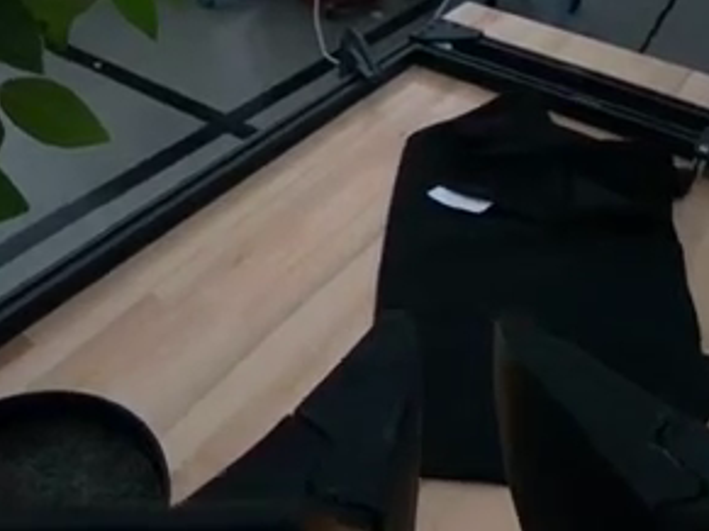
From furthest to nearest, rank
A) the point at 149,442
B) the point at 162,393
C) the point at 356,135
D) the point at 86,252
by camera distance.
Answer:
1. the point at 356,135
2. the point at 86,252
3. the point at 162,393
4. the point at 149,442

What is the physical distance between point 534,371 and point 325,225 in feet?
1.770

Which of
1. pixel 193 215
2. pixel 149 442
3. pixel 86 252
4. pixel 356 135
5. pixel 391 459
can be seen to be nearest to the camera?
pixel 391 459

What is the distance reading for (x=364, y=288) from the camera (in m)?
0.570

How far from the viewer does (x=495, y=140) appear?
2.212 ft

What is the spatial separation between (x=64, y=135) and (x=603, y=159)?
0.511 metres

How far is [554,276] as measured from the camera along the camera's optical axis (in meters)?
0.577

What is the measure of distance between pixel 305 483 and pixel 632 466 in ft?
0.088

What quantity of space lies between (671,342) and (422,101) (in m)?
0.358

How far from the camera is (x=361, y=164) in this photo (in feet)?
2.260

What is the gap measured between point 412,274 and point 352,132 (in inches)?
7.95

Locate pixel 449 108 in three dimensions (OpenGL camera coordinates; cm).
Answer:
(9.3, 15.4, -76.4)

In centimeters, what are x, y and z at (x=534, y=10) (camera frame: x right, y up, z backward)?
(66.6, 94.0, -283.6)

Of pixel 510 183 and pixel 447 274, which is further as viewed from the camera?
pixel 510 183

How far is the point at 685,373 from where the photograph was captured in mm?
502

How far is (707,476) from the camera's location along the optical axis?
0.063 metres

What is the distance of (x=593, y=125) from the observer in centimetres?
74.6

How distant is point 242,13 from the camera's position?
297.7 centimetres

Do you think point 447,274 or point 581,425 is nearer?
point 581,425

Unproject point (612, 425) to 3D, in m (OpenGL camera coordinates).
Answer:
(0.024, -0.015, -0.072)

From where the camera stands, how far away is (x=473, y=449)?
1.523 feet

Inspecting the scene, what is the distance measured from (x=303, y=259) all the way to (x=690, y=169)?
357mm

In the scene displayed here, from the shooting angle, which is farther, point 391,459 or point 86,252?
point 86,252
